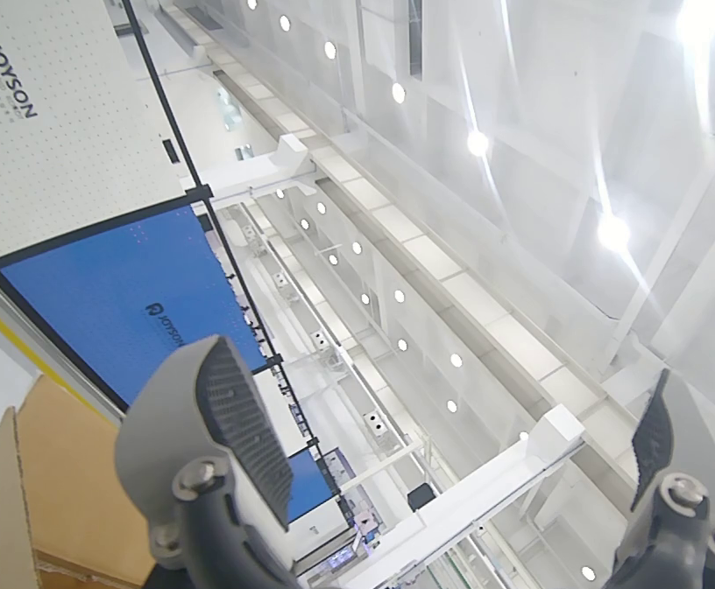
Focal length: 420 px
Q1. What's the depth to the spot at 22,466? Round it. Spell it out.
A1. Thirty-five centimetres.

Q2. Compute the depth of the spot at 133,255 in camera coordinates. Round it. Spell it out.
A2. Two hundred forty-four centimetres.

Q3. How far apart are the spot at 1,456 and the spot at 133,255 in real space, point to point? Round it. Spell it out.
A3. Two hundred forty centimetres.

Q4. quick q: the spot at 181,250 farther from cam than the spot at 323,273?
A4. Nope.

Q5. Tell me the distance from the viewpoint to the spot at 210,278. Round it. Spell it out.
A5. Two hundred seventy centimetres.

